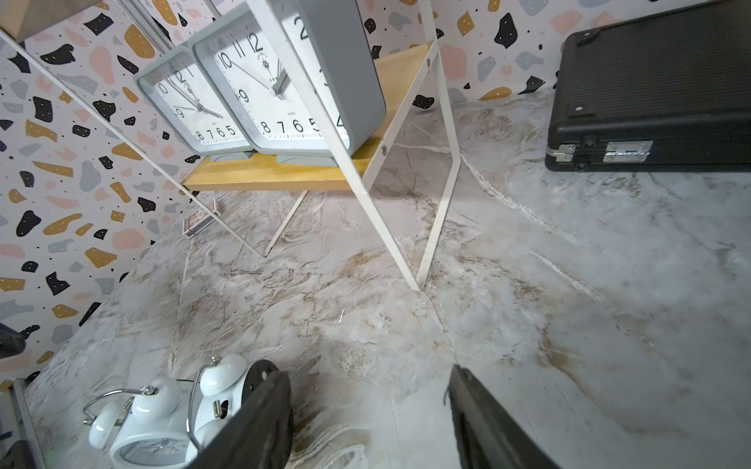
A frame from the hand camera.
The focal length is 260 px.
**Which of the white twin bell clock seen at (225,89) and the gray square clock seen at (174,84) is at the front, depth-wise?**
the white twin bell clock

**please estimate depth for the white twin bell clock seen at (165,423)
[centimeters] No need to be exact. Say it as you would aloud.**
twenty-four centimetres

